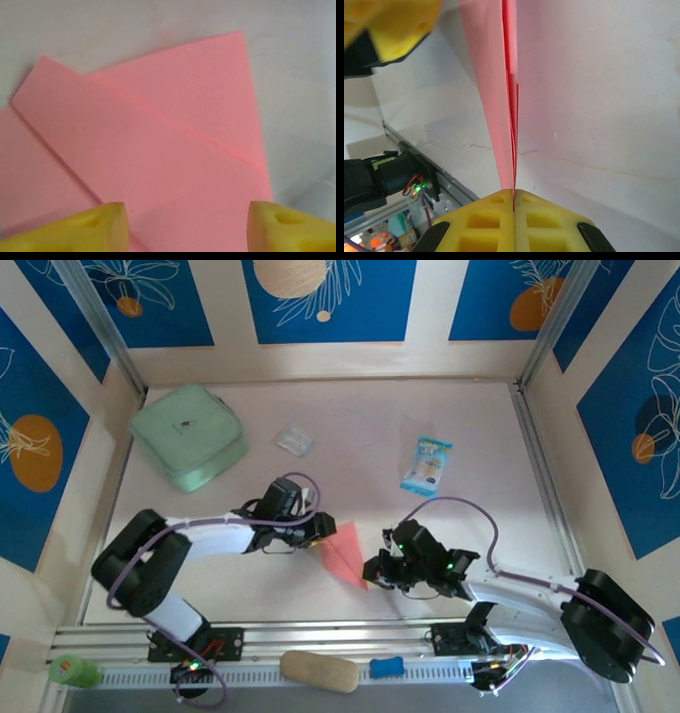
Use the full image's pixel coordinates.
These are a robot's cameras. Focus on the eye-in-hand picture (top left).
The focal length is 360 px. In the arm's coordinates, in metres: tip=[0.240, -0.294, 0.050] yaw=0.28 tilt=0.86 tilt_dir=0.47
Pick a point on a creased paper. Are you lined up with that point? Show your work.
Creased paper: pixel (162, 141)
Going straight down, the gripper lands at: (98, 170)
Gap right in the image ≈ 0.029 m
Gap up in the image ≈ 0.000 m
Image right, in the arm's axes = (cos(yaw), sin(yaw)) = (cos(0.28), sin(0.28)) = (0.961, 0.276)
Image up, in the arm's axes = (-sin(yaw), cos(yaw)) = (-0.276, 0.961)
Move = gap right × image right + gap up × image up = 0.029 × (0.961, 0.276) + 0.000 × (-0.276, 0.961) = (0.028, 0.008) m
Goal = tip + move = (0.240, -0.294) + (0.028, 0.008) = (0.268, -0.286) m
Distance to move = √(0.028² + 0.008²) = 0.029 m
Lined up (within 0.02 m)? 0.029 ≥ 0.02, so no
